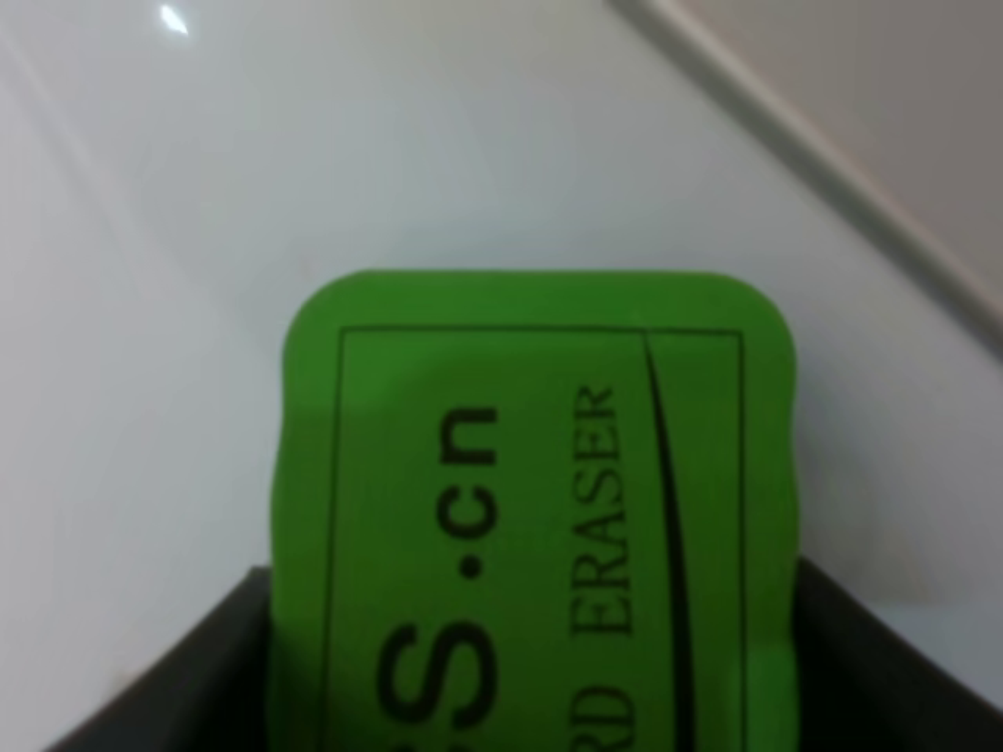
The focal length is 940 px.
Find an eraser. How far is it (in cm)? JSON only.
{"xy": [535, 517], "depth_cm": 9.1}
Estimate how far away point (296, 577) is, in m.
0.091
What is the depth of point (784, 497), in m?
0.092
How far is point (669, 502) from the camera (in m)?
0.092
